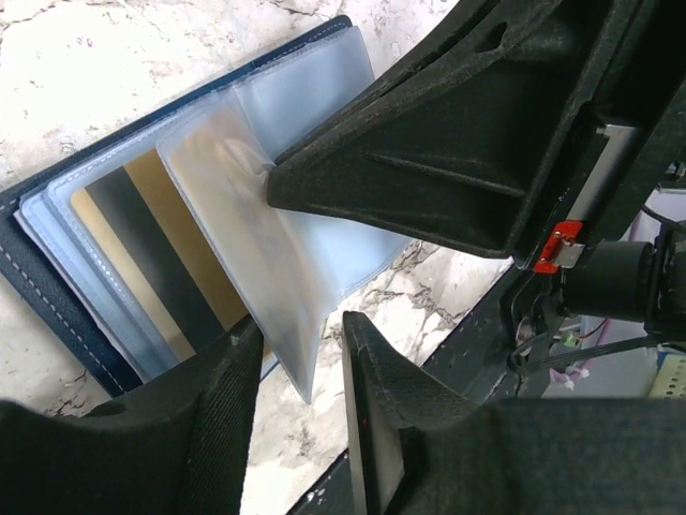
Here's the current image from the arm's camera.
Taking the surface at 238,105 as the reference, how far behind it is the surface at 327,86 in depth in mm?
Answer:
~26 millimetres.
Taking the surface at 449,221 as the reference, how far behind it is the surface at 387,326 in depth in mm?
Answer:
~90 millimetres.
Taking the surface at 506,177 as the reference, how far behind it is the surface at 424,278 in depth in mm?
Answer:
~123 millimetres.
